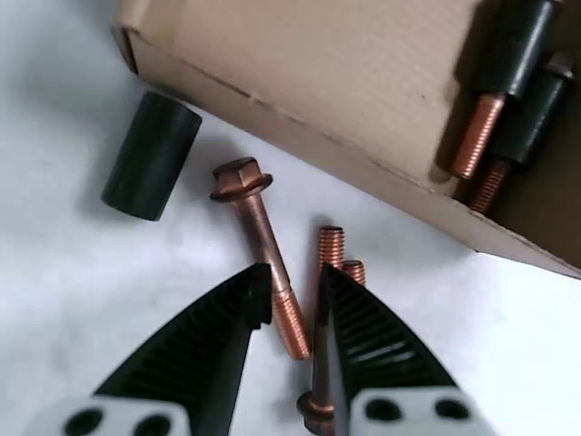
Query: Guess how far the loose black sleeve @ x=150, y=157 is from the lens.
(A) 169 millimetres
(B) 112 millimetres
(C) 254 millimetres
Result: B
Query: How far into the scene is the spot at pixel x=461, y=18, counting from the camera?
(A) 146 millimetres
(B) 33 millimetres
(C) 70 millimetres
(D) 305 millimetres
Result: A
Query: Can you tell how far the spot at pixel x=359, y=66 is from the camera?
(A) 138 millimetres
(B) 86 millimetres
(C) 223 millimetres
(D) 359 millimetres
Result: A
